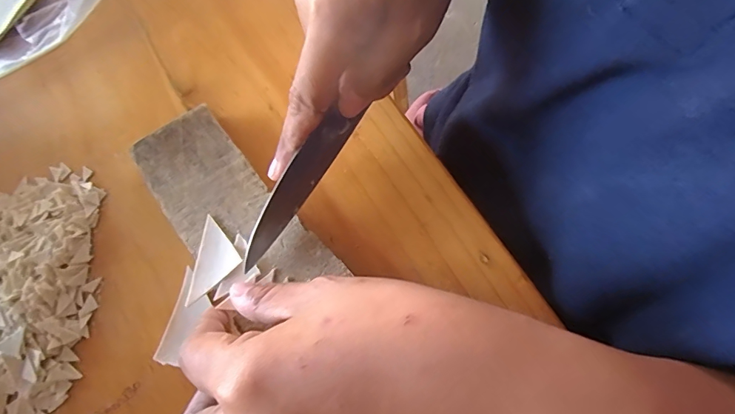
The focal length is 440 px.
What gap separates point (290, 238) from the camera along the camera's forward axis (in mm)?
227

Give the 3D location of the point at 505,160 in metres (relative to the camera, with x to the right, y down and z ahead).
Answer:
(0.080, -0.027, 0.255)

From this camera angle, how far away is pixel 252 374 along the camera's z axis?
140mm

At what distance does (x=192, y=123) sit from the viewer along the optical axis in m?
0.252

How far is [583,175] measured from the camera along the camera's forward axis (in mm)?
198

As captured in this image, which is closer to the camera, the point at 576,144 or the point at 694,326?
the point at 694,326

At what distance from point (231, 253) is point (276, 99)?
0.105 metres

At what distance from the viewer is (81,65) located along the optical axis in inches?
11.12

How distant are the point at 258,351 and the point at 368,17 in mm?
143

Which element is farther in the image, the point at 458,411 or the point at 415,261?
the point at 415,261

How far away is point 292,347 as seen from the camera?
0.142m

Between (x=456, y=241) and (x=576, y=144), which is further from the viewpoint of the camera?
(x=456, y=241)

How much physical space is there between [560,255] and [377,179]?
0.104 metres

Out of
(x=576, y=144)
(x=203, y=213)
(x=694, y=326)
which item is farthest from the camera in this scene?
(x=203, y=213)

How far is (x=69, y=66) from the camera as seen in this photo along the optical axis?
283 millimetres

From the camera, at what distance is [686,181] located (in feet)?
0.513

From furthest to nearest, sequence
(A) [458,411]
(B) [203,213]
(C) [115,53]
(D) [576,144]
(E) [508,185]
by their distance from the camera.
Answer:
(C) [115,53]
(E) [508,185]
(B) [203,213]
(D) [576,144]
(A) [458,411]

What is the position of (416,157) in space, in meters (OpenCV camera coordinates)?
(0.028, -0.029, 0.255)

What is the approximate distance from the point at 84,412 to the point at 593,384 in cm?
22.4

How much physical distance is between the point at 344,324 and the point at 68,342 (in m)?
0.165

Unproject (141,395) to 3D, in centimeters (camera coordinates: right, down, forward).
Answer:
(-10.9, 9.1, 21.2)

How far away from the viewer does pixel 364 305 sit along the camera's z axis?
0.149 metres

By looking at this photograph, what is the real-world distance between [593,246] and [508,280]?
0.151 ft
